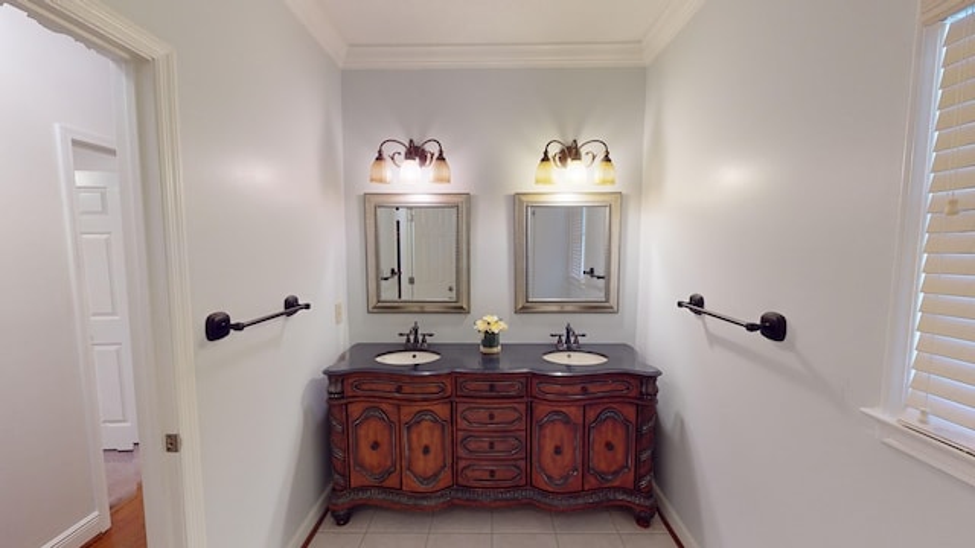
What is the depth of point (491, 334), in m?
2.289
